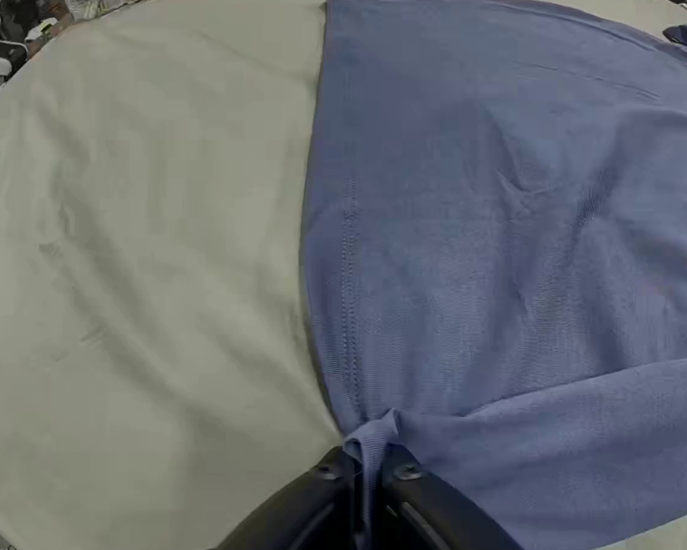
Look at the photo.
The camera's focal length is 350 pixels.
what depth is the spot at (191, 152) at
I need it in cm. Around 18.4 centimeters.
what depth is the spot at (228, 41) at
I need it in cm. Around 24.9 centimeters.
what depth is the spot at (256, 62) at
I need it in cm. Around 22.1 centimeters.
what depth is the spot at (491, 209) at
I need it in cm. Around 15.1 centimeters.
what depth is the spot at (170, 192) at
I need it in cm. Around 17.3 centimeters.
